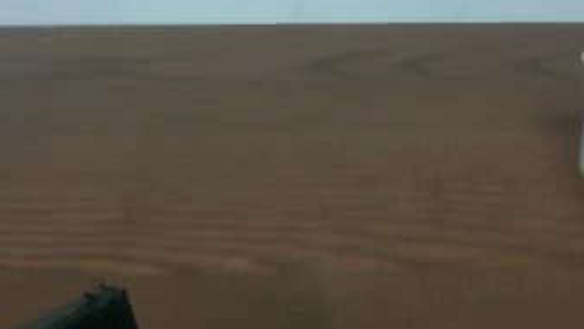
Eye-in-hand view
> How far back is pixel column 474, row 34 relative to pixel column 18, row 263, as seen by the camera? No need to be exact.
approximately 206 millimetres
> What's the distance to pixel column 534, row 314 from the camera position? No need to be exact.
approximately 290 millimetres
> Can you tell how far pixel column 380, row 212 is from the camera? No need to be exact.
approximately 366 millimetres
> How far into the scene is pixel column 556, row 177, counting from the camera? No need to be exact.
approximately 375 millimetres
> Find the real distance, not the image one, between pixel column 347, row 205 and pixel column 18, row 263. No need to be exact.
approximately 194 millimetres
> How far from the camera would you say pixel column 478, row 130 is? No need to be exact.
approximately 429 millimetres
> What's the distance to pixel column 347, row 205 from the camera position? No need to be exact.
approximately 374 millimetres
